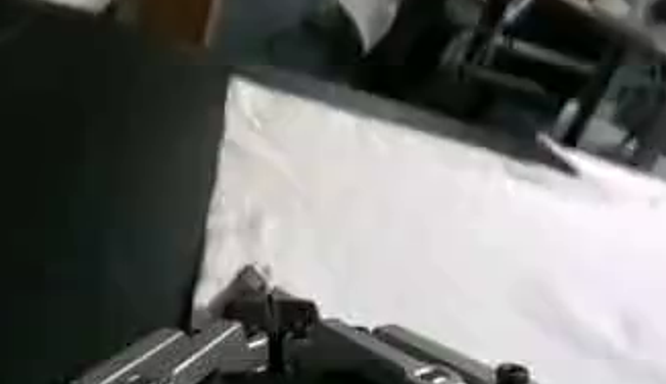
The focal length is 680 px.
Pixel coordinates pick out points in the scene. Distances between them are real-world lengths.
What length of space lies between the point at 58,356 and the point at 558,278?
36.4 centimetres

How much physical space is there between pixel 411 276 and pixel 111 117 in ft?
0.825

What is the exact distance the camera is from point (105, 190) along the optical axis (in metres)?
0.416

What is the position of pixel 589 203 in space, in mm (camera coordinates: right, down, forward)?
(234, 9, 665)

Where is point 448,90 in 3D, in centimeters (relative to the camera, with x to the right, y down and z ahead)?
(28.7, -25.9, 176.0)

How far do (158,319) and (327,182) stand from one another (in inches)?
8.69

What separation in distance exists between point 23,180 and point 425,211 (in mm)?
300

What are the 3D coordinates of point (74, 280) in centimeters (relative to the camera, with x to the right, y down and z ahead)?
(-13.5, 4.7, 33.9)

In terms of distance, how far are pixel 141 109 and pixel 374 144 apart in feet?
0.701

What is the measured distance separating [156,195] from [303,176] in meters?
0.130

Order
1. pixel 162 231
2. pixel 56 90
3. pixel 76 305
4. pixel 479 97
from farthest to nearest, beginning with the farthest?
pixel 479 97, pixel 56 90, pixel 162 231, pixel 76 305

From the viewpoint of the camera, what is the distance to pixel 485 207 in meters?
0.584

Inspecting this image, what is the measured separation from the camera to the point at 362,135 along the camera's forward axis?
0.633 meters

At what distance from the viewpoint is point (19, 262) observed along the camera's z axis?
1.098 feet

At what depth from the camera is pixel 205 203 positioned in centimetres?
44.5

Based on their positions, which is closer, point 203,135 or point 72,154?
point 72,154

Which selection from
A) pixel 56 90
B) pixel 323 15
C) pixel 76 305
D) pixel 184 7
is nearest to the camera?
pixel 76 305

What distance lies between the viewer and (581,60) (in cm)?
423.8

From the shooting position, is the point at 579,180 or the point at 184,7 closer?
the point at 579,180

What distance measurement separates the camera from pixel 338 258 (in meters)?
0.446

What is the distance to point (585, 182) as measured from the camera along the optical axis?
0.708 meters

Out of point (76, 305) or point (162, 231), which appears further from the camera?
point (162, 231)

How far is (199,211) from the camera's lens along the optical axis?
1.430ft
